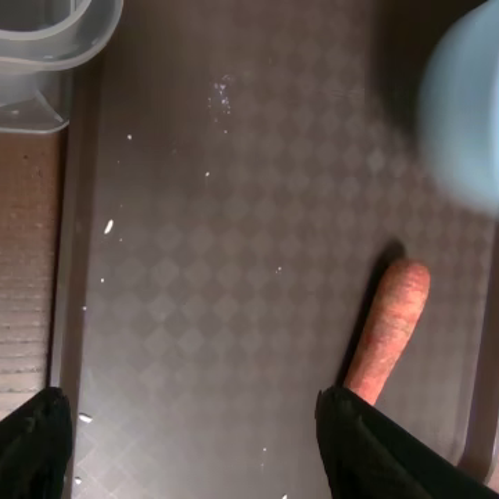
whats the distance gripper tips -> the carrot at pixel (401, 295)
19.4 cm
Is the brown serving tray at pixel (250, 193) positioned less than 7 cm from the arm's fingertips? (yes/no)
no
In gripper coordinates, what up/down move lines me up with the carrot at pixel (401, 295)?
down by 6.1 cm
